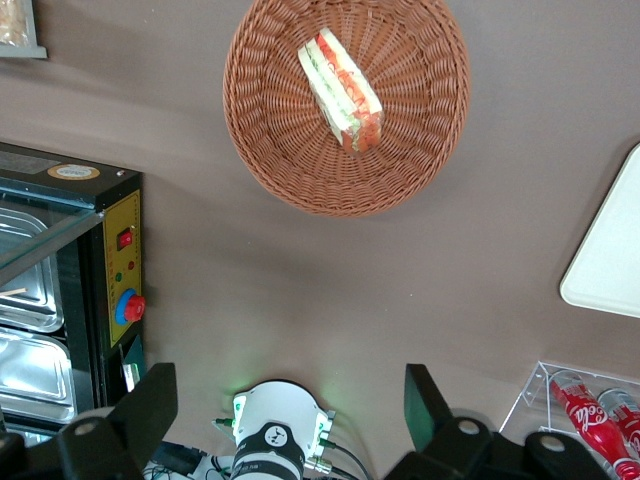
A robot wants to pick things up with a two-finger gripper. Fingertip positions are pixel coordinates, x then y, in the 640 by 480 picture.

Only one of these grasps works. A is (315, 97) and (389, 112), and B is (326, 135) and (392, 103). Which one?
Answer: B

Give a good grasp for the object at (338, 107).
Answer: [[320, 116], [384, 91]]

